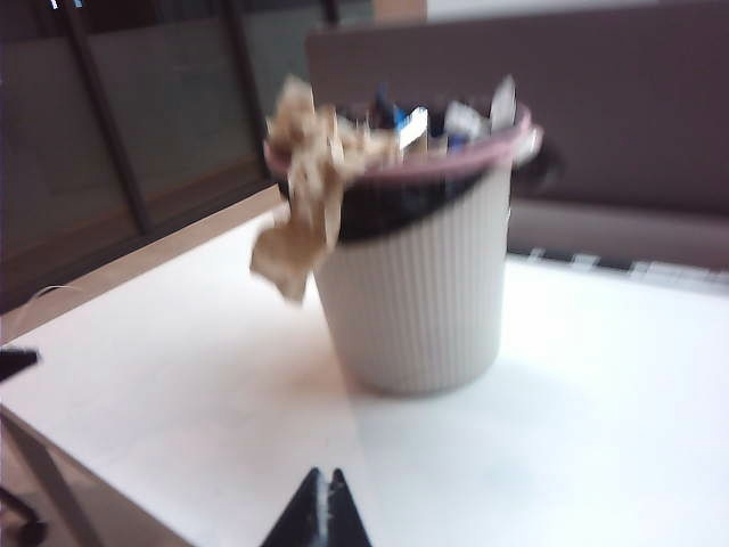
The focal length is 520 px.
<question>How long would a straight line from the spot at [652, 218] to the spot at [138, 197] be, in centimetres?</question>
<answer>294.2 centimetres</answer>
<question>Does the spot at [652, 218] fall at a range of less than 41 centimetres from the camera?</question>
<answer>No</answer>
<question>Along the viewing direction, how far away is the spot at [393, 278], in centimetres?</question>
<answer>45.5 centimetres</answer>
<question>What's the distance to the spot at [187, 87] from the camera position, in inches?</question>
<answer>127.4 inches</answer>
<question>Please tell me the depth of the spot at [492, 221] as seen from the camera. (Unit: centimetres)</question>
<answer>44.6 centimetres</answer>
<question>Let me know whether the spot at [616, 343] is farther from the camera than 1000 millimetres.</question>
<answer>No</answer>
